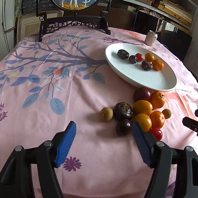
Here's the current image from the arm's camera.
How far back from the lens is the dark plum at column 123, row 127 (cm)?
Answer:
16.6
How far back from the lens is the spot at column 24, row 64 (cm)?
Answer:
27.1
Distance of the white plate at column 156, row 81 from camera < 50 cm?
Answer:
Yes.
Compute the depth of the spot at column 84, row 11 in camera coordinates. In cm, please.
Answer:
42.3
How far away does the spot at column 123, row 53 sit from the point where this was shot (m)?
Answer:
0.328
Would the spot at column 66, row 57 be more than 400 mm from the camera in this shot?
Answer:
No.
